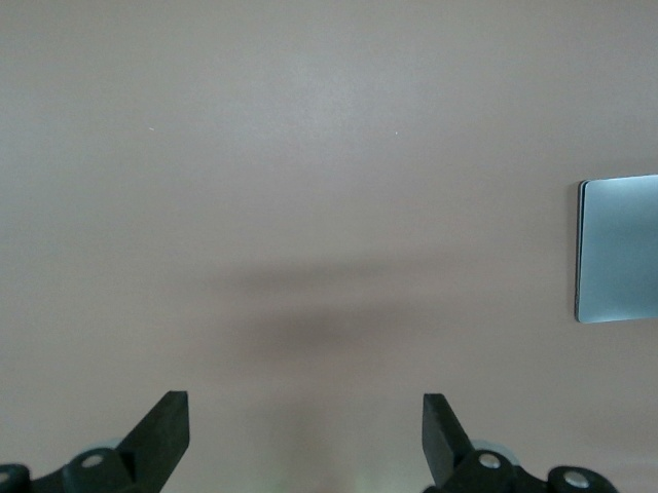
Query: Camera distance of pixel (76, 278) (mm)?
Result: 569
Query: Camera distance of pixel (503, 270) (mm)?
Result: 571
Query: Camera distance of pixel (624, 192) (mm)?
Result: 546
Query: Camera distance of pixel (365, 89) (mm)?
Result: 522
